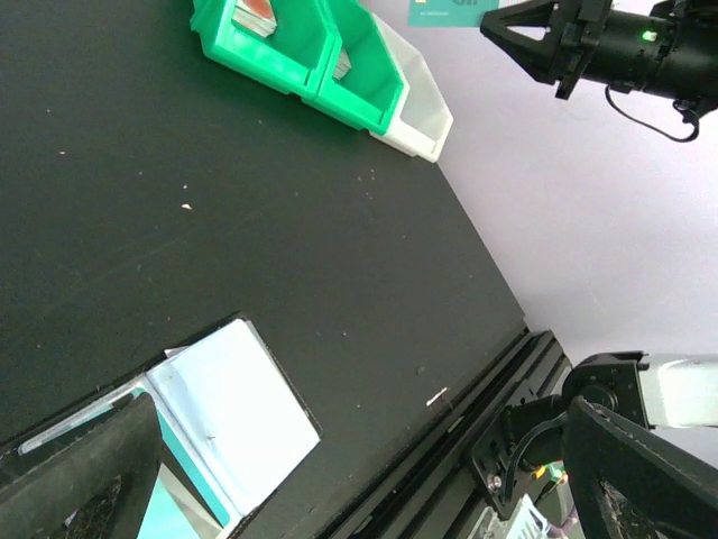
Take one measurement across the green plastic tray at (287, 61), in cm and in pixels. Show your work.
Real size ≈ 13.5 cm
Opposite edges: (203, 49), (336, 49)
Size in the image = 336 - 203 = 133 px
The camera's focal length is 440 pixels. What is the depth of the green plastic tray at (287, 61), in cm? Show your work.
Distance from the camera = focal length · real size / size in the image = 440 · 13.5 / 133 = 44.7 cm
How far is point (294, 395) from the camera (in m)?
0.30
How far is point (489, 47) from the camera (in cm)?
71.4
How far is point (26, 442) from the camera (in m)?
0.19
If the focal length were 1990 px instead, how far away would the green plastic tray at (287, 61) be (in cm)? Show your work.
Distance from the camera = focal length · real size / size in the image = 1990 · 13.5 / 133 = 202.0 cm
